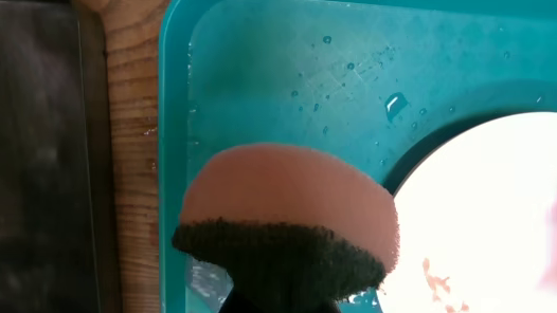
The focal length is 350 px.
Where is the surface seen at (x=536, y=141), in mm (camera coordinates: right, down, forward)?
(159, -9, 209)

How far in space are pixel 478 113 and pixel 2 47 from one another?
0.298m

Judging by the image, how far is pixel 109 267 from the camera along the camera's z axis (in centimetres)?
23.0

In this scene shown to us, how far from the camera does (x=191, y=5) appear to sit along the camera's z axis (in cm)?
19.5

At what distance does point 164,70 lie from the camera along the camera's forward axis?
0.647 feet

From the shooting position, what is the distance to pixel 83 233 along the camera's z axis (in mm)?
233

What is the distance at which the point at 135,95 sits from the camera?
21.6 cm

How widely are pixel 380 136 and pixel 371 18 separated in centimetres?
7.3

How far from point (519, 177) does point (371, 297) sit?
128mm

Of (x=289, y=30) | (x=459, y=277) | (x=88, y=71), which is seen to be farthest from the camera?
(x=459, y=277)

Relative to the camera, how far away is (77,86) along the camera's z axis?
0.211 meters

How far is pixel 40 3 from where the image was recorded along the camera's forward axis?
20.0 cm

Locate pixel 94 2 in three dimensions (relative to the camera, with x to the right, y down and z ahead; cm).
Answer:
(-11.0, -9.3, 20.4)

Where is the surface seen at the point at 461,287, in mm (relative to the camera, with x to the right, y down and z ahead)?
(127, 91, 238)

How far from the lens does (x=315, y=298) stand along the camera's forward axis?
6.7 centimetres

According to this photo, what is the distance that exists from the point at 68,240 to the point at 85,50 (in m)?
0.132

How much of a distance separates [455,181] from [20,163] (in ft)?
0.921

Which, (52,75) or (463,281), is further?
(463,281)

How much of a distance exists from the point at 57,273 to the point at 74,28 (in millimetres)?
166

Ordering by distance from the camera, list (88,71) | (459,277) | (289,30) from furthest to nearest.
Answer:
(459,277), (289,30), (88,71)

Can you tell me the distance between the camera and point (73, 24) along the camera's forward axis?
20.3 centimetres

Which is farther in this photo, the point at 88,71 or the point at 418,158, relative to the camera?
the point at 418,158

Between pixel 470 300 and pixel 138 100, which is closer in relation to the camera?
pixel 138 100
